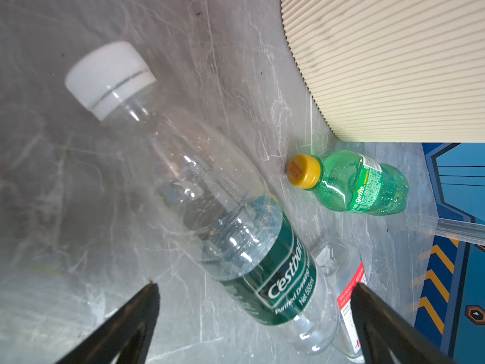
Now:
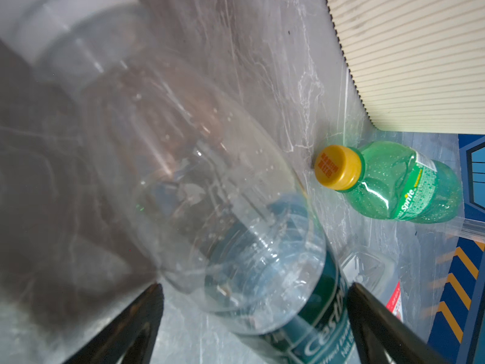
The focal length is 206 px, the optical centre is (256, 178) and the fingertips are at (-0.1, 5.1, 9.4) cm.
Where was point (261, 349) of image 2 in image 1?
[239, 294]
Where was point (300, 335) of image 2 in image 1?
[263, 280]
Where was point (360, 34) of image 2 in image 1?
[315, 71]
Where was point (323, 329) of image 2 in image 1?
[280, 279]
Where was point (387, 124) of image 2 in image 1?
[347, 136]
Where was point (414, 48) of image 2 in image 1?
[355, 81]
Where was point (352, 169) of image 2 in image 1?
[313, 171]
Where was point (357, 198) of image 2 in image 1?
[322, 194]
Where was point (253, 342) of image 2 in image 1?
[232, 288]
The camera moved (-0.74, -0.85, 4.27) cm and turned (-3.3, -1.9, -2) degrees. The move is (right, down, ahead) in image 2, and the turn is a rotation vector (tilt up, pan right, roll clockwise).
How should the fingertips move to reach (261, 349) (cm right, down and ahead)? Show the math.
Match in image 1: (239, 294)
Lens distortion: small
Without the rotation = (239, 294) rotated by (3.3, 1.9, 2) degrees = (243, 278)
Parallax in y = 278 − 349 = -71 px
Pixels from centre = 278 − 178 = 100 px
Depth = (focal length × move down − pixels from centre × move ahead) ÷ parallax = (206 × (-0.85) − 100 × 4.27) ÷ (-71) = (-175.1 − 427) ÷ (-71) = -602.1 ÷ (-71) = 8.5 cm
Right of the camera ≈ 0.2 cm
Down from the camera ≈ 6.6 cm
From the fingertips = (right, down, depth) − fingertips = (0.2, 6.6, 8.5) − (-0.1, 5.1, 9.4) = (0.3, 1.5, -0.9) cm
Between the fingers? yes
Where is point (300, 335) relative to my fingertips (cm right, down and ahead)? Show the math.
Match in image 1: (263, 280)
Lens distortion: small
Without the rotation = (263, 280) rotated by (3.3, 1.9, 2) degrees = (266, 266)
Parallax in y = 266 − 335 = -69 px
Pixels from centre = 266 − 178 = 88 px
Depth = (focal length × move down − pixels from centre × move ahead) ÷ parallax = (206 × (-0.85) − 88 × 4.27) ÷ (-69) = (-175.1 − 375.76) ÷ (-69) = -550.86 ÷ (-69) = 8.0 cm
Right of the camera ≈ 1.7 cm
Down from the camera ≈ 5.7 cm
From the fingertips = (right, down, depth) − fingertips = (1.7, 5.7, 8.0) − (-0.1, 5.1, 9.4) = (1.8, 0.6, -1.4) cm
Between the fingers? yes
